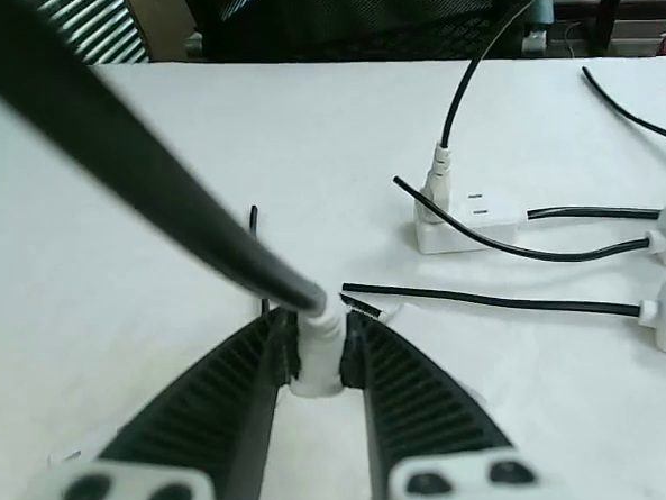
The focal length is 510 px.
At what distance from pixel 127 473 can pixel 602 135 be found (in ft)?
1.12

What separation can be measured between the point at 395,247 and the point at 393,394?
18.1 centimetres

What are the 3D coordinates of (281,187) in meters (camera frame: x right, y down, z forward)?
(-0.033, -0.040, 0.324)

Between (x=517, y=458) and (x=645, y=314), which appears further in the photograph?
(x=645, y=314)

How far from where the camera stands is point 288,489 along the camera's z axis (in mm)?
195

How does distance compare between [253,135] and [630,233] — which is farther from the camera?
[253,135]

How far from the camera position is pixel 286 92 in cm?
40.7

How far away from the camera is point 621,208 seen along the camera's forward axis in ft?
0.89

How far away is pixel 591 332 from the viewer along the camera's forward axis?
228 millimetres

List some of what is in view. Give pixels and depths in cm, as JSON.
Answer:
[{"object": "small white two-prong plug", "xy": [316, 372], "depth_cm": 12.6}]

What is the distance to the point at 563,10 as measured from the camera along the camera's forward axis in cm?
193.3

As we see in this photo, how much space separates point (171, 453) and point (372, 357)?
48 mm

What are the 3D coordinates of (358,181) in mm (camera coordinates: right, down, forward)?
(16, -43, 319)

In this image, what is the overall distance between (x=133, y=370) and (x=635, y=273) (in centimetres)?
24.6

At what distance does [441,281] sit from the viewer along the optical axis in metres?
0.26

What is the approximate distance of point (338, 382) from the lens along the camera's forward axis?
13.0 centimetres

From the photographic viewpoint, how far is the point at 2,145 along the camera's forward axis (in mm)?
392

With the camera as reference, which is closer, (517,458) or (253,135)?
(517,458)
